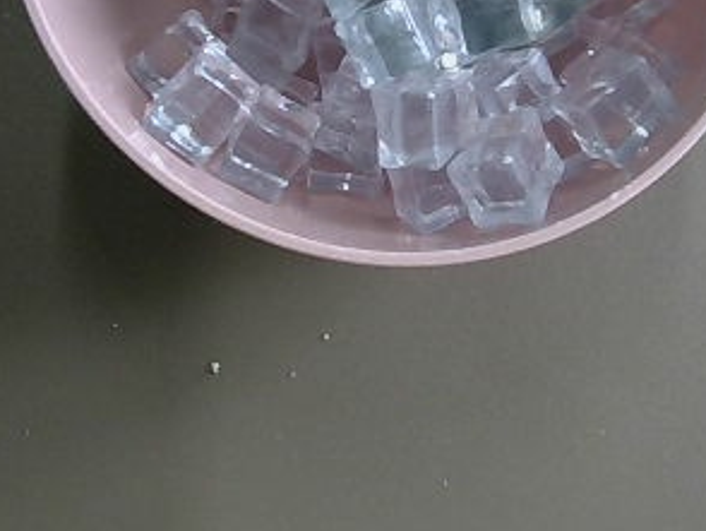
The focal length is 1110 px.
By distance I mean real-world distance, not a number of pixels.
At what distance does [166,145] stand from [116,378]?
0.336 feet

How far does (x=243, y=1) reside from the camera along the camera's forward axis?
1.081 ft

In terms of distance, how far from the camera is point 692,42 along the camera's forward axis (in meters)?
0.30

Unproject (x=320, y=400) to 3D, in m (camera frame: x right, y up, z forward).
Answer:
(-0.011, -0.044, 0.366)

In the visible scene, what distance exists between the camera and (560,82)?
0.30 m

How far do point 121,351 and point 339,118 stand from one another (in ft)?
0.37

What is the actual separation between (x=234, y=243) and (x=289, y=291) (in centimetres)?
2.4

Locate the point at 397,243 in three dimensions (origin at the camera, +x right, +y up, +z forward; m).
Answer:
(0.012, 0.006, 0.295)

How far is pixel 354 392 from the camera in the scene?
1.200 feet

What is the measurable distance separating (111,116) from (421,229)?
8.8 centimetres

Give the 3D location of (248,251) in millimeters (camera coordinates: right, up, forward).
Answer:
(-34, 5, 367)

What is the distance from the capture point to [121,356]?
0.36 metres

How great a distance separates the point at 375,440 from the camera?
1.198 feet

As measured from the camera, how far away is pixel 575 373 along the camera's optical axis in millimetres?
367

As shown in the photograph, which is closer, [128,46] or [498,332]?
[128,46]

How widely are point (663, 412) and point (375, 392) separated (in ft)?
0.32

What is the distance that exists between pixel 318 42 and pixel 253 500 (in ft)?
0.49

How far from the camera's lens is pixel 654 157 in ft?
0.91

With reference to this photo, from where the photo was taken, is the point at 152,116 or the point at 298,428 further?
the point at 298,428

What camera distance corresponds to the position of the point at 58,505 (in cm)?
36.3

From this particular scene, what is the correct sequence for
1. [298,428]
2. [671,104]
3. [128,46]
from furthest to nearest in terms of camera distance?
[298,428], [128,46], [671,104]

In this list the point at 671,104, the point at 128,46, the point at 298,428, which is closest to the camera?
the point at 671,104

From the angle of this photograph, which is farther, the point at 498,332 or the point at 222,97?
the point at 498,332
